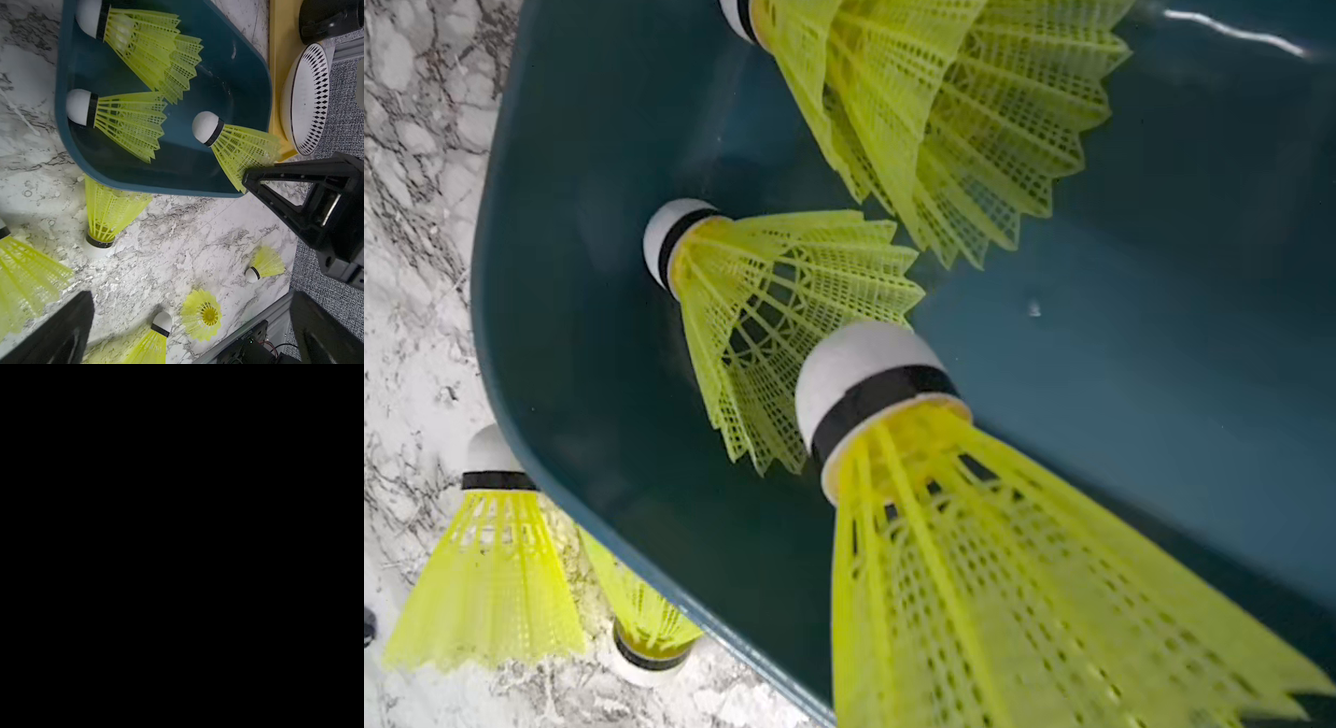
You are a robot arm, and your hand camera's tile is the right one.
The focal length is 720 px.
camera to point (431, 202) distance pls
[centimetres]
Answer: Close to 29.2 cm.
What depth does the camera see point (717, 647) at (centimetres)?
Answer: About 23.9 cm from the camera.
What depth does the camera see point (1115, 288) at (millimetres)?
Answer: It's 173 mm away.
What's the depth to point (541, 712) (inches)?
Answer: It's 11.0 in away.
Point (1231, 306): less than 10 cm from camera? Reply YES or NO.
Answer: NO
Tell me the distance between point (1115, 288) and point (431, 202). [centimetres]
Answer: Roughly 26.5 cm.
